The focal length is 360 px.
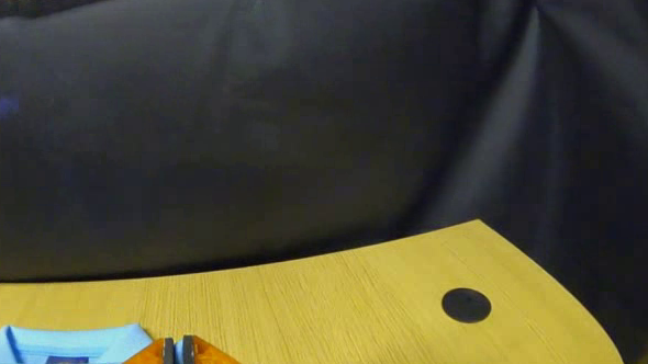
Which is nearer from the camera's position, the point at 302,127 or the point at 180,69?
the point at 180,69

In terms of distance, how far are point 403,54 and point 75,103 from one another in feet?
1.061

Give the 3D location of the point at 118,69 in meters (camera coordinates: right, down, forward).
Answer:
(-0.154, -0.105, 0.228)

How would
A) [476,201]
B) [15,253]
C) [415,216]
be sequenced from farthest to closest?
[476,201]
[415,216]
[15,253]

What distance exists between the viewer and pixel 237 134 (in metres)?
0.298

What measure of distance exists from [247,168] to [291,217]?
0.271ft

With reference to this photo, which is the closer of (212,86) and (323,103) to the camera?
(212,86)

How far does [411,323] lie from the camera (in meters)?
0.292

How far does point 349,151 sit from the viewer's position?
0.362 m

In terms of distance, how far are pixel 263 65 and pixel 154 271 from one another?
259 mm

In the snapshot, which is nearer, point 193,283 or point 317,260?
point 193,283

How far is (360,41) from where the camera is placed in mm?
317

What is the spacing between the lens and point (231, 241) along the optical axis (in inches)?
13.60

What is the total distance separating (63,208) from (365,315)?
303 mm

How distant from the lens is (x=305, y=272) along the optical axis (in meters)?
0.358

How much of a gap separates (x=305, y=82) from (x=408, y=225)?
0.262 m

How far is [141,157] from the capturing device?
26.6 cm

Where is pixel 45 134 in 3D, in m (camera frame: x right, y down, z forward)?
(-0.223, -0.048, 0.218)

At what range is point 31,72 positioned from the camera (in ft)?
0.629

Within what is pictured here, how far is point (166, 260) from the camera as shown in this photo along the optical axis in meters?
0.323

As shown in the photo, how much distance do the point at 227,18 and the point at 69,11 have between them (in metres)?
0.131

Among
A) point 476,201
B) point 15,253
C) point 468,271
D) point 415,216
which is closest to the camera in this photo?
point 15,253

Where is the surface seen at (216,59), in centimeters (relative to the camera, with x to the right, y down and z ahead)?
(-8.1, -11.5, 26.3)
